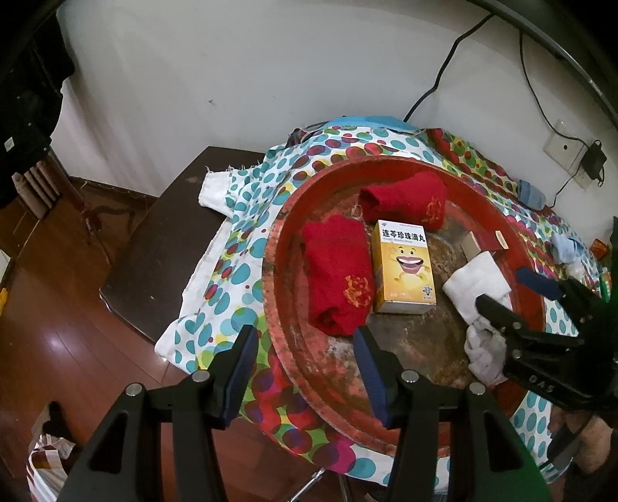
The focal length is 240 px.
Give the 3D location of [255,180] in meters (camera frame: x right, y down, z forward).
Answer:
(-0.103, -0.178, 0.465)

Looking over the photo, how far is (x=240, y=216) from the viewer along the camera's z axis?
0.40 meters

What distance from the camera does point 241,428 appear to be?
28.21 inches

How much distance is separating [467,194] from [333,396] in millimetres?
299

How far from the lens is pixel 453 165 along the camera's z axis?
1.080 feet

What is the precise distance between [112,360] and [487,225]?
1303mm

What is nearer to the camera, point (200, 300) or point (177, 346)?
point (177, 346)

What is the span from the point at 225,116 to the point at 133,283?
17.44 inches

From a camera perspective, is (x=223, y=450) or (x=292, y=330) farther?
(x=223, y=450)

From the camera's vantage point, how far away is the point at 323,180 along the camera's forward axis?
24.2cm

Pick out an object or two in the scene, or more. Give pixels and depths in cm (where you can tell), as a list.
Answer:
- wall socket (564, 149)
- white roll (477, 282): 17.8 cm
- dark table (155, 247): 40.9 cm

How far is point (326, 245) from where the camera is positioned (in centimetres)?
18.6

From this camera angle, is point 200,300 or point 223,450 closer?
point 200,300

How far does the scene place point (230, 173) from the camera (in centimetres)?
50.4

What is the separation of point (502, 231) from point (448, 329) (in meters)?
0.17

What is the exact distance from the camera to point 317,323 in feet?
0.64

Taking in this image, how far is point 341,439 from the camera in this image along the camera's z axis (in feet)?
0.50

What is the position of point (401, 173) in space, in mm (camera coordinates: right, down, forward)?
(126, -122, 276)
